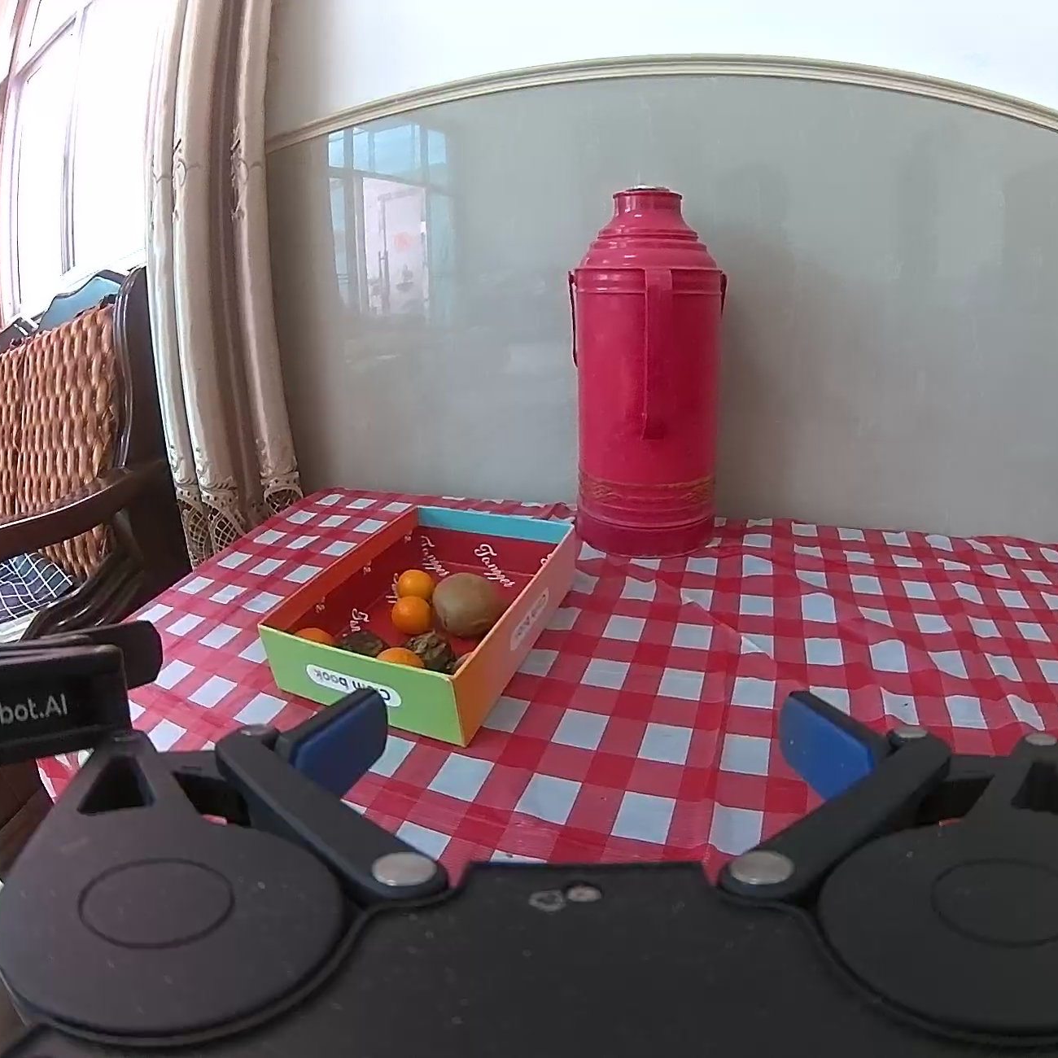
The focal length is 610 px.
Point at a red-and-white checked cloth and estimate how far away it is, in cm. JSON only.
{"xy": [629, 740], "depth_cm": 37.9}
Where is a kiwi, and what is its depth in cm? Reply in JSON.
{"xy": [470, 604], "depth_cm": 47.0}
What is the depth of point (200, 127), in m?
0.546
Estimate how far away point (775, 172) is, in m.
0.561
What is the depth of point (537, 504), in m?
0.749
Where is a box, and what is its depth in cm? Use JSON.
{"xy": [466, 548], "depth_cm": 59.1}
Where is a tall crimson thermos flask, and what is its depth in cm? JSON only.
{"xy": [647, 288], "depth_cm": 47.1}
